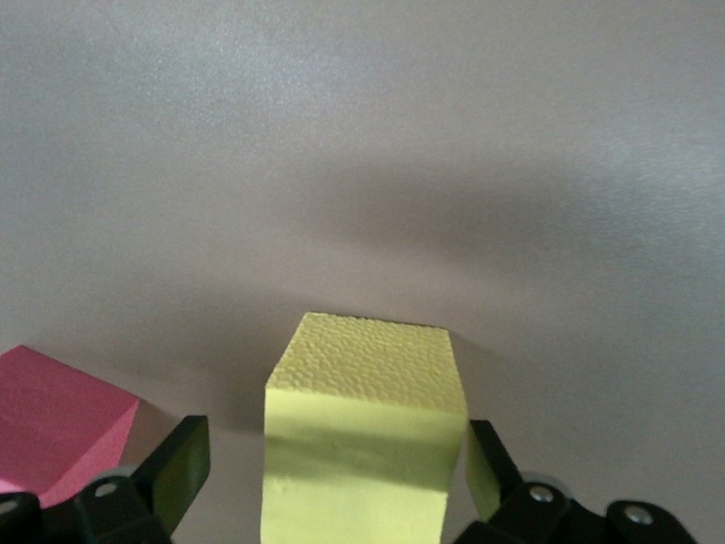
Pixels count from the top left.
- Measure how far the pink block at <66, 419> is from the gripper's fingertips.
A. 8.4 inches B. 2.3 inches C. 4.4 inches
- C
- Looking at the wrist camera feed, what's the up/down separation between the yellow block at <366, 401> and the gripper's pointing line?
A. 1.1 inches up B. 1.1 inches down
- A
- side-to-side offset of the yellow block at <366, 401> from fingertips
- 0.4 inches to the right
